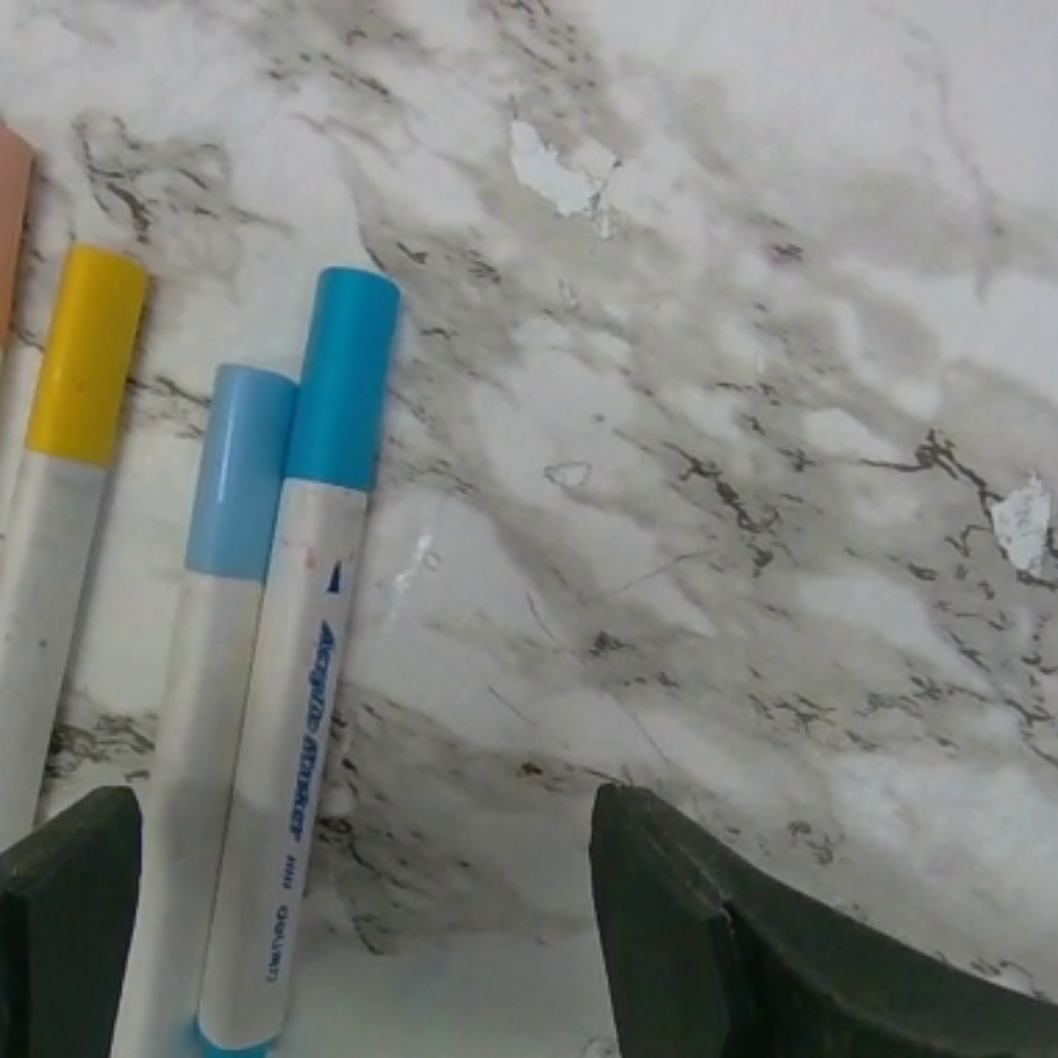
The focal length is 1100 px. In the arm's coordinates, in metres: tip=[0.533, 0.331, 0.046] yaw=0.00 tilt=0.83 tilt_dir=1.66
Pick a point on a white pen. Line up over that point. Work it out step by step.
White pen: pixel (334, 445)
Spot straight below the gripper: (383, 781)
Gap right in the image ≈ -0.006 m
Gap up in the image ≈ 0.050 m
Image right, in the arm's axes = (cos(yaw), sin(yaw)) = (cos(0.00), sin(0.00)) = (1.000, 0.000)
Image up, in the arm's axes = (-sin(yaw), cos(yaw)) = (0.000, 1.000)
Move = gap right × image right + gap up × image up = -0.006 × (1.000, 0.000) + 0.050 × (0.000, 1.000) = (-0.006, 0.050) m
Goal = tip + move = (0.533, 0.331) + (-0.006, 0.050) = (0.527, 0.381) m
Length of the move = √((-0.006)² + 0.050²) = 0.050 m
Lined up before the move (within 0.02 m)? 0.050 ≥ 0.02, so no
